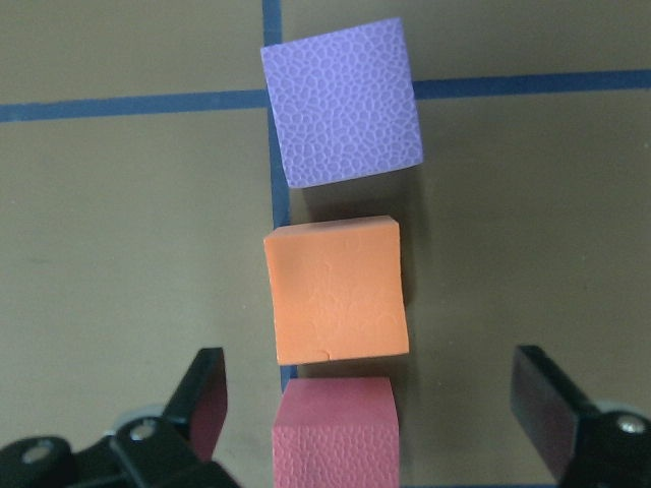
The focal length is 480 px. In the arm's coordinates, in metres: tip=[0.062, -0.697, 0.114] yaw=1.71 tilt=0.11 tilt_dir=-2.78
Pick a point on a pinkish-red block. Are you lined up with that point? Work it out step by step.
Pinkish-red block: pixel (336, 426)
Spot straight below the gripper: (365, 315)
Error right in the image ≈ -0.014 m
Error up in the image ≈ -0.054 m
Image right, in the arm's axes = (cos(yaw), sin(yaw)) = (cos(1.71), sin(1.71)) = (-0.139, 0.990)
Image up, in the arm's axes = (-sin(yaw), cos(yaw)) = (-0.990, -0.139)
Move = error right · image right + error up · image up = -0.014 · (-0.139, 0.990) + (-0.054) · (-0.990, -0.139) = (0.055, -0.006) m
New position = tip + move = (0.062, -0.697) + (0.055, -0.006) = (0.117, -0.703) m
Length of the move = √(0.055² + (-0.006)²) = 0.055 m
Lined up (within 0.02 m)? 0.055 ≥ 0.02, so no
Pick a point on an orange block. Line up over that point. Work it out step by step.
Orange block: pixel (333, 269)
Spot straight below the gripper: (365, 315)
Error right in the image ≈ -0.014 m
Error up in the image ≈ 0.021 m
Image right, in the arm's axes = (cos(yaw), sin(yaw)) = (cos(1.71), sin(1.71)) = (-0.139, 0.990)
Image up, in the arm's axes = (-sin(yaw), cos(yaw)) = (-0.990, -0.139)
Move = error right · image right + error up · image up = -0.014 · (-0.139, 0.990) + 0.021 · (-0.990, -0.139) = (-0.019, -0.017) m
New position = tip + move = (0.062, -0.697) + (-0.019, -0.017) = (0.043, -0.714) m
Length of the move = √((-0.019)² + (-0.017)²) = 0.025 m
Lined up to begin with (within 0.02 m)? 0.025 ≥ 0.02, so no
